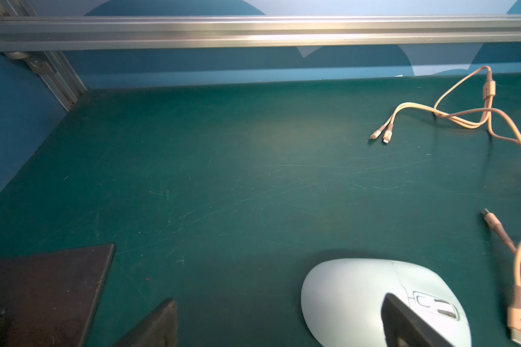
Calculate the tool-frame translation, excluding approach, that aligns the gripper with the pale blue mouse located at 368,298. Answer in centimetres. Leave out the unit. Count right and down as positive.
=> (5.9, 3.4)
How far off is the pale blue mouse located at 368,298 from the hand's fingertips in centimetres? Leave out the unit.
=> 7.2
